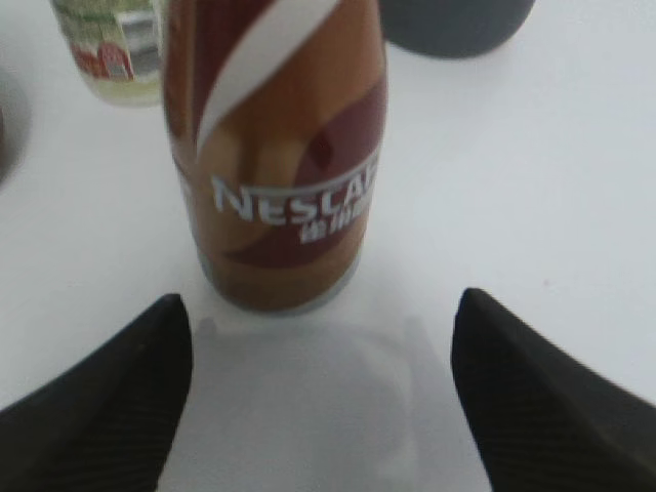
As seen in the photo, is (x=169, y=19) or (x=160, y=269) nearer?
(x=169, y=19)

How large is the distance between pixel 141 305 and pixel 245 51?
0.108m

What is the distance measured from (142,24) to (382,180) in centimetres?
11.0

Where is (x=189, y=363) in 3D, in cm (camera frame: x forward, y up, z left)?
(11.8, -3.2, 3.3)

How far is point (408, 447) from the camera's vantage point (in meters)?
0.147

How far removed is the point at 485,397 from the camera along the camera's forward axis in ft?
0.338

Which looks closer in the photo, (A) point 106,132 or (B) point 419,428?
(B) point 419,428

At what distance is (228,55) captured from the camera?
0.089 m

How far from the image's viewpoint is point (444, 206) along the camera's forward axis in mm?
198

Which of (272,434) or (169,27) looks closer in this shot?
(169,27)

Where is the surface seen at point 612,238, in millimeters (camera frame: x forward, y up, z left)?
(194, -4, -108)

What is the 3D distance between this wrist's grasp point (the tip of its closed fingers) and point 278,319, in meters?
0.048

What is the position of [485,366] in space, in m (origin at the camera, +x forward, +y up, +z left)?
(0.102, -0.028, -0.031)

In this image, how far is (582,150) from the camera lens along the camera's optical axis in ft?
0.722

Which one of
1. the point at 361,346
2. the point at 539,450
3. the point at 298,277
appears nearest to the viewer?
the point at 539,450

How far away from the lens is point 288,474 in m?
0.141

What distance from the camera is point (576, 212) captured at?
200 mm

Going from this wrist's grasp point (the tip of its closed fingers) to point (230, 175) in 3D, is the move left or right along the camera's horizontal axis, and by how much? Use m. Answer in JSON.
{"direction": "left", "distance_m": 0.020}

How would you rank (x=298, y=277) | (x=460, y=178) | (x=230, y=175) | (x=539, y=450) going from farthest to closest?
(x=460, y=178), (x=298, y=277), (x=230, y=175), (x=539, y=450)

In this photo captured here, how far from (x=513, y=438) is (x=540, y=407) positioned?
0.047 ft

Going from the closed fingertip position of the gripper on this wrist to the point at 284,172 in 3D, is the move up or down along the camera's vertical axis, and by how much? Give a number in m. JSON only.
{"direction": "up", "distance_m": 0.037}

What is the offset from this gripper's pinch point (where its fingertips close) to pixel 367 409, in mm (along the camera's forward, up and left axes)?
(31, -29, -12)

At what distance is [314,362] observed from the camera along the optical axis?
0.159 metres

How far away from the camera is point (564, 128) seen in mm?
227

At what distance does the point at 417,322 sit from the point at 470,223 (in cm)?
4.8

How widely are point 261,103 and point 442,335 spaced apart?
106 mm

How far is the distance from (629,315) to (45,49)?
0.271 meters
